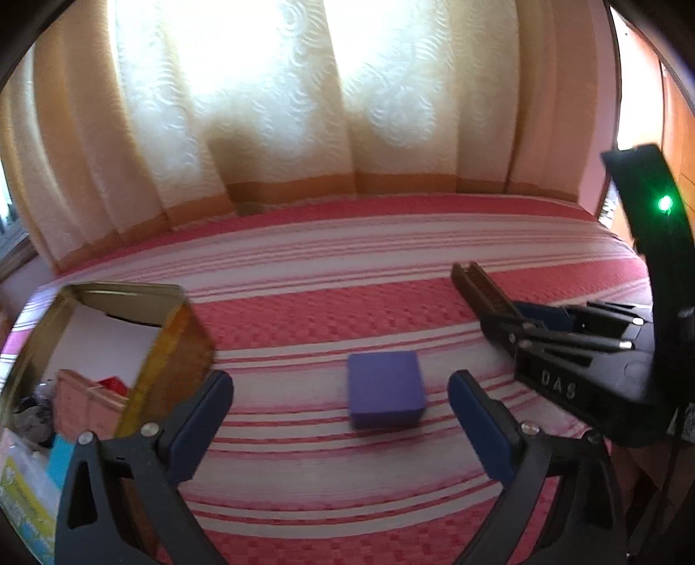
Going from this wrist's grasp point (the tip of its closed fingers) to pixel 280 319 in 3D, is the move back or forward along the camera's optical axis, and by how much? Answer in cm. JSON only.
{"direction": "forward", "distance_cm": 6.2}

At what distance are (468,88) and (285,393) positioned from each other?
1.363 ft

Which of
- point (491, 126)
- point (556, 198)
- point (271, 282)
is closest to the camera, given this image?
point (271, 282)

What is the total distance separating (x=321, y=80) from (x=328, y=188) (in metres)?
0.142

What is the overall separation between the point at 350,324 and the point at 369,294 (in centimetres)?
3.4

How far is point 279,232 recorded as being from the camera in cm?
28.6

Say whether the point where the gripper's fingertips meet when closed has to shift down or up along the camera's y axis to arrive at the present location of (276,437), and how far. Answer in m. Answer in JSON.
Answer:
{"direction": "down", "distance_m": 0.041}

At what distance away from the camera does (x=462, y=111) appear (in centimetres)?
27.3

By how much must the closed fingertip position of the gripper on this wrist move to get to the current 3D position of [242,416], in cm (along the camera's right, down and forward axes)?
(-5.7, 3.5, 0.6)

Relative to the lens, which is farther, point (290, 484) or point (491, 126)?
point (491, 126)

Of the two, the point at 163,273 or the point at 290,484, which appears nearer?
the point at 290,484

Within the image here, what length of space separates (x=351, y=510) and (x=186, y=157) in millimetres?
352

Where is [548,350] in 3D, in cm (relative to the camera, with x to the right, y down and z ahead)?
(9.3, 2.4, 9.0)

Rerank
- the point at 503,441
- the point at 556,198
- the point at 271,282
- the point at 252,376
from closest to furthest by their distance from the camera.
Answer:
the point at 503,441, the point at 252,376, the point at 271,282, the point at 556,198

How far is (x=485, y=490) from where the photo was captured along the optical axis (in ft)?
0.310

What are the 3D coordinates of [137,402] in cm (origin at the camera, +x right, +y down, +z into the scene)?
(-9.5, 4.9, 9.0)

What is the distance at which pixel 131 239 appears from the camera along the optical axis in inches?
11.55

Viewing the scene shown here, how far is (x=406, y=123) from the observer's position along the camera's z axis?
0.270 metres

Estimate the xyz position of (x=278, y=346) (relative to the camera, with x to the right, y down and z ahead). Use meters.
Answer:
(-0.041, 0.033, 0.174)

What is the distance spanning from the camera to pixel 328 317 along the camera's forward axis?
0.191 meters

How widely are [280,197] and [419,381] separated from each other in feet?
0.939

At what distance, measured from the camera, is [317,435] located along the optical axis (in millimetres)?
129

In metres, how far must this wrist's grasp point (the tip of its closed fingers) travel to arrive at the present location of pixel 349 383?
0.011

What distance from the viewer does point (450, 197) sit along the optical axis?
0.341 metres

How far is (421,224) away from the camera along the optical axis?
0.938ft

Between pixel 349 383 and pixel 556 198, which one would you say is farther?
pixel 556 198

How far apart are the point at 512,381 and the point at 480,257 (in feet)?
0.456
